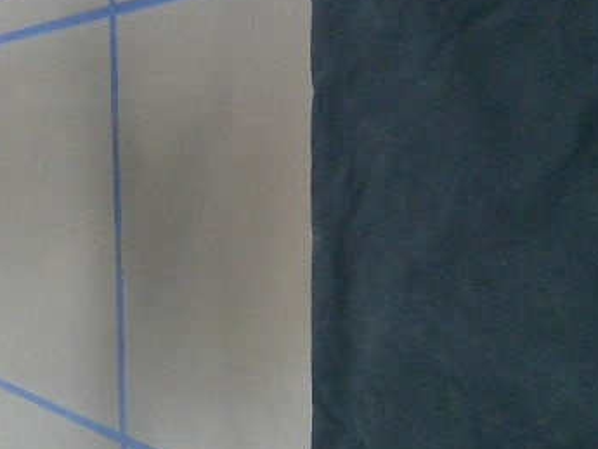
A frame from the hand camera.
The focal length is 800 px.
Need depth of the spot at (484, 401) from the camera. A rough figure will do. The camera is 46 centimeters from the spot at (484, 401).
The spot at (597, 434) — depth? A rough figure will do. 42 centimeters or so.
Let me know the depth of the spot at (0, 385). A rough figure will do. Approximately 91 centimeters.
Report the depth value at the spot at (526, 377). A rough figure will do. 44 centimeters.
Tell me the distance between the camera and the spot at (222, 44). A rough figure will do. Somewhere near 60 centimeters.
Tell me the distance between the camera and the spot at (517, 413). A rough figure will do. I'd say 45 centimeters.
